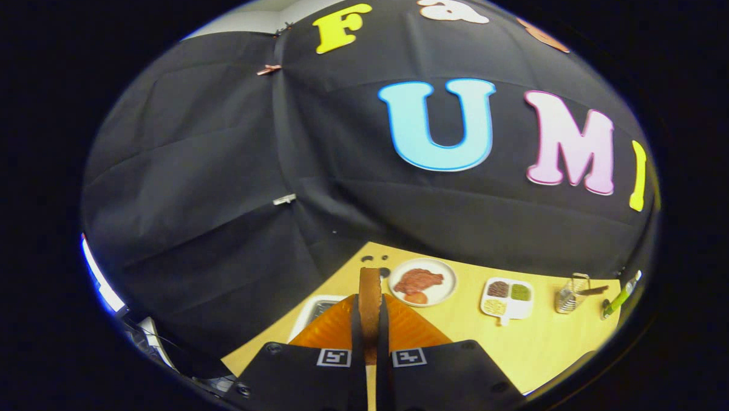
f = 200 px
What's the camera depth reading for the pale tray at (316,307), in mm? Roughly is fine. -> 311
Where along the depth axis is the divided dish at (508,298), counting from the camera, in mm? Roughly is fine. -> 361
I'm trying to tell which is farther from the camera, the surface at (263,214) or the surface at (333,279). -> surface at (263,214)
